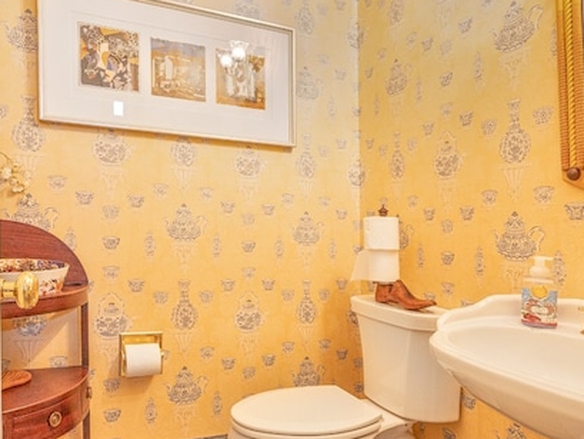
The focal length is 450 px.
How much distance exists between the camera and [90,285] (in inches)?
61.1

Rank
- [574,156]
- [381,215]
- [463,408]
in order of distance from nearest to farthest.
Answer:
[574,156] → [463,408] → [381,215]

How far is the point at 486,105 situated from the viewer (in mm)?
1498

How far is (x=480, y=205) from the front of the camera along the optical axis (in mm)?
1516

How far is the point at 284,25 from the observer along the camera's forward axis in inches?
76.4

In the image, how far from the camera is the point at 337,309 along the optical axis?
2.02 metres

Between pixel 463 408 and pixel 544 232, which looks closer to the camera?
pixel 544 232

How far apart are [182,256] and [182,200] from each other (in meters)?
0.22

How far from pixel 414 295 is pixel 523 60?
0.88 m

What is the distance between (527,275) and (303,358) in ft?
3.18

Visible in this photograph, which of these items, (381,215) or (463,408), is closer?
(463,408)

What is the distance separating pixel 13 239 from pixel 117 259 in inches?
13.7

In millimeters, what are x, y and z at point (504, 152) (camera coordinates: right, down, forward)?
(654, -208, 1438)

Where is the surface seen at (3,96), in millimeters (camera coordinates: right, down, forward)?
(-984, -418, 1447)

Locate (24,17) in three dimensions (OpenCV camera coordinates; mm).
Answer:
(-932, -701, 1488)

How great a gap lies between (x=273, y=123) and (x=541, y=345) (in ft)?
4.09

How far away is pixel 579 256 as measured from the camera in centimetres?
124

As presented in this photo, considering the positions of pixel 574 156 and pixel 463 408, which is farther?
pixel 463 408

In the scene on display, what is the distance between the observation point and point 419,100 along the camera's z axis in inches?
69.3

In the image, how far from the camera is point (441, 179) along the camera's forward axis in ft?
5.44

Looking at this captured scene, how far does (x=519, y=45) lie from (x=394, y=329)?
970mm

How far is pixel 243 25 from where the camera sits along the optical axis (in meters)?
1.84

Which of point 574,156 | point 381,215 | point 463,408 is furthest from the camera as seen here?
point 381,215
